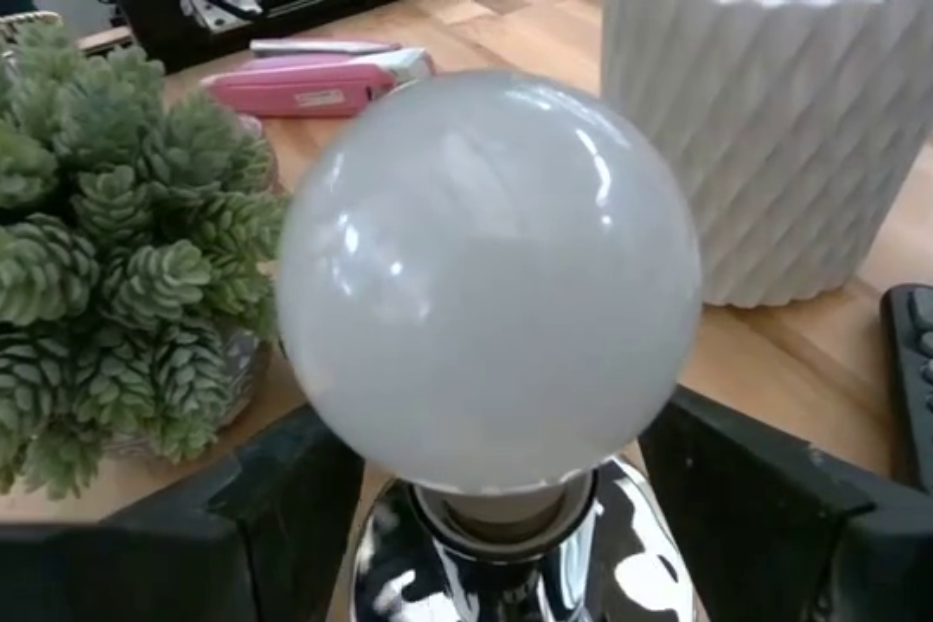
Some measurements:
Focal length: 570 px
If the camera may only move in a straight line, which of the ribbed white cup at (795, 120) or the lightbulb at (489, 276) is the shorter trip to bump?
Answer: The lightbulb.
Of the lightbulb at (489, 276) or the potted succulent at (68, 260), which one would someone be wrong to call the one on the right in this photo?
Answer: The potted succulent.
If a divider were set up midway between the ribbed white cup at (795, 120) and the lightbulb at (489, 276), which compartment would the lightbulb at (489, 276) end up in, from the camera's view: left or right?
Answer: Left.
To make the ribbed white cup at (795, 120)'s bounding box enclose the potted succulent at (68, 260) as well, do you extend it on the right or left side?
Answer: Left.
